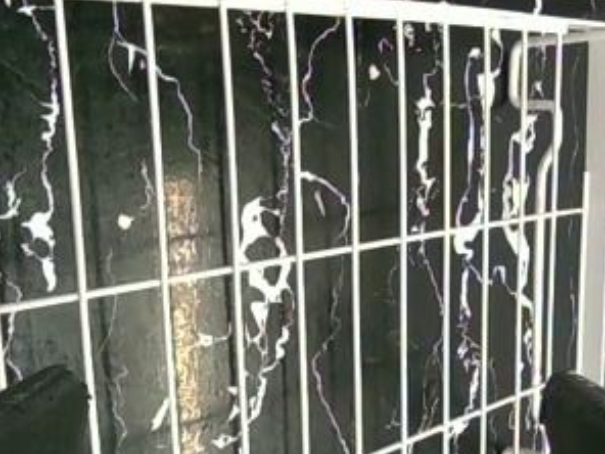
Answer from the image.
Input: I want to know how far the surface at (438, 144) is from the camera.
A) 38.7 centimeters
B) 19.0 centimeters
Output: A
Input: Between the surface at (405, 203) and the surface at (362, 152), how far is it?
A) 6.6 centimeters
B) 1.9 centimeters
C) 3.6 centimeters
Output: C
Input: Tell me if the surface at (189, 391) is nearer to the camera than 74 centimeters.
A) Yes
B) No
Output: A
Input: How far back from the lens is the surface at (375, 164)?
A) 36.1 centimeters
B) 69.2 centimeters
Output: A
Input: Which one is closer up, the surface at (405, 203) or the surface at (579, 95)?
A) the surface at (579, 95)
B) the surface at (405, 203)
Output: B
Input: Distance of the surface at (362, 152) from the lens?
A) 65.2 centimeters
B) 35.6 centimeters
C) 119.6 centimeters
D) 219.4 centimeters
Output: B
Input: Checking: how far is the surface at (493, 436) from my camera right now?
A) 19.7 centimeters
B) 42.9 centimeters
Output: B
